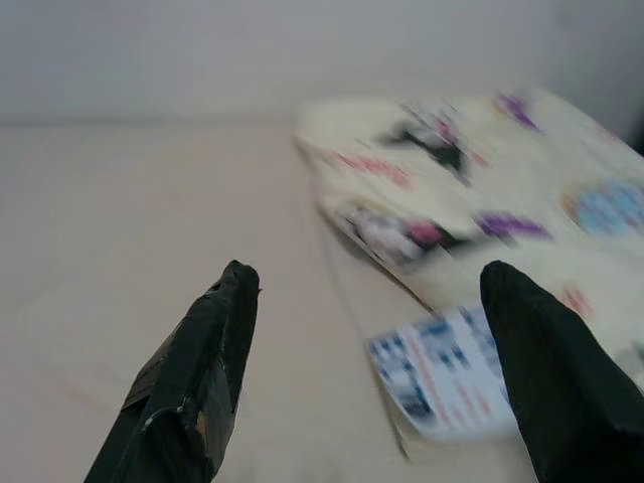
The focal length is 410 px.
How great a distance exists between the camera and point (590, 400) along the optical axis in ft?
0.205

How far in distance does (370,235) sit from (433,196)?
15.9 cm

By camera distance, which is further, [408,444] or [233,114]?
[233,114]

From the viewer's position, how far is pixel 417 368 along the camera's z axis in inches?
18.22

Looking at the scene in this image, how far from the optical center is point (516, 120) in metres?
0.852

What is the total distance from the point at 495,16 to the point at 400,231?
622mm

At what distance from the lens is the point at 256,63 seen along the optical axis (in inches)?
33.55

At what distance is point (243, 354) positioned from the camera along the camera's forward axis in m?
0.091

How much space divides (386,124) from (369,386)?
0.525 m

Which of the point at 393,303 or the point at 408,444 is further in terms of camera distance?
the point at 393,303

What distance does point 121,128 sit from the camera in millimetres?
853

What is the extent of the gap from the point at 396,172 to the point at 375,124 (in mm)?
164

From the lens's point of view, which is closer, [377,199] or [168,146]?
[377,199]

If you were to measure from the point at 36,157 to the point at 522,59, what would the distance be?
1.037m

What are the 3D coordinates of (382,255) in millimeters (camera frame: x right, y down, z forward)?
(75, 16, 555)

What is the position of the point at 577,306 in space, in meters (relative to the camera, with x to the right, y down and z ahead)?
(0.285, 0.072, 0.472)

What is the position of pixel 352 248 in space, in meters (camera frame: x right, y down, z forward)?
(0.039, 0.008, 0.622)

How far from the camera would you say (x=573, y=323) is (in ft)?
0.247

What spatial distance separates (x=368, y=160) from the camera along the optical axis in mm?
707

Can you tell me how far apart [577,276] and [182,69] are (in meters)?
0.789

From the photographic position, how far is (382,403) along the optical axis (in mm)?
450

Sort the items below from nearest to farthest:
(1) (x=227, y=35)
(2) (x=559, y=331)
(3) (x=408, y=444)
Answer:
(2) (x=559, y=331)
(3) (x=408, y=444)
(1) (x=227, y=35)

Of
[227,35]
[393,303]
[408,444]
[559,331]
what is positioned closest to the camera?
[559,331]
